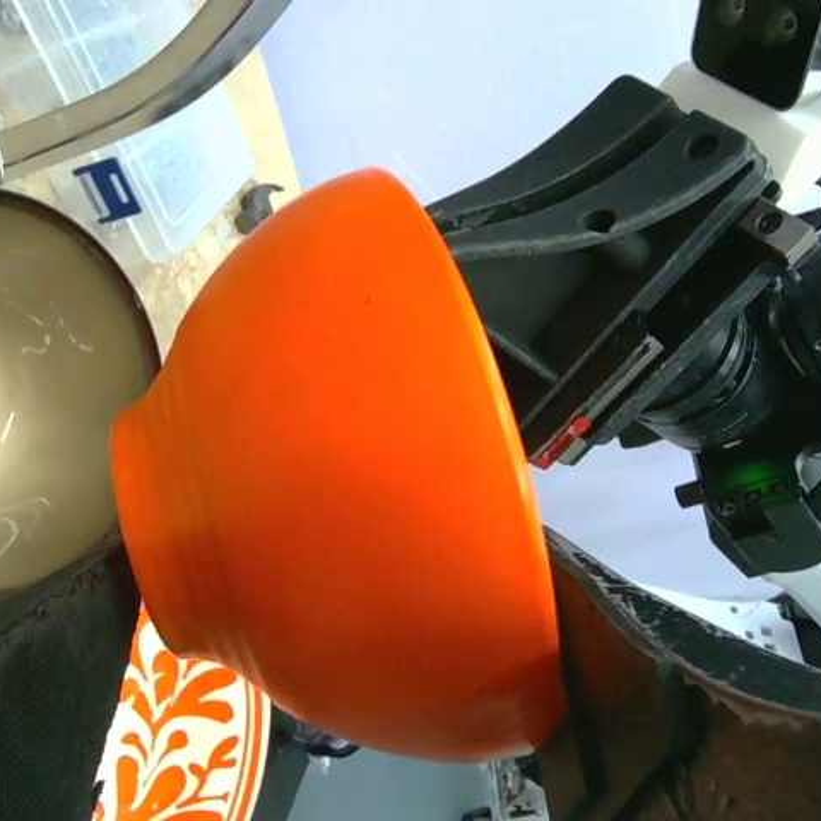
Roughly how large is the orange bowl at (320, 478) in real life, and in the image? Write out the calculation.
Real size: about 8.4 cm
Edges: (249, 236), (397, 753)
Apparent size = sqrt((397 - 249)^2 + (753 - 236)^2) = 538 px
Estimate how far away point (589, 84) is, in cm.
58.6
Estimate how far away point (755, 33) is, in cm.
19.6
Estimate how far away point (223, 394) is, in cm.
10.7
